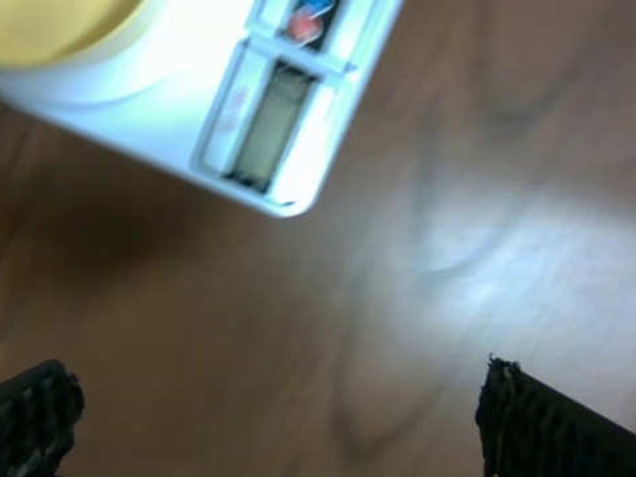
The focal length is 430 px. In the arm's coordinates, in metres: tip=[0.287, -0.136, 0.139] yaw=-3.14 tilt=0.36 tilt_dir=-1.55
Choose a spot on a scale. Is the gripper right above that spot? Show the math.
Scale: at (221, 101)
Where the gripper would land: (282, 273)
Error right in the picture ≈ -0.031 m
Error up in the picture ≈ 0.090 m
Picture right, in the arm's axes = (cos(yaw), sin(yaw)) = (cos(-3.14), sin(-3.14)) = (-1.000, -0.002)
Picture up, in the arm's axes = (-sin(yaw), cos(yaw)) = (0.002, -1.000)
Move = error right × picture right + error up × picture up = -0.031 × (-1.000, -0.002) + 0.090 × (0.002, -1.000) = (0.031, -0.090) m
New position = tip + move = (0.287, -0.136) + (0.031, -0.090) = (0.318, -0.226) m
Distance to move = √(0.031² + (-0.090)²) = 0.095 m
Lined up (within 0.02 m)? 0.095 ≥ 0.02, so no
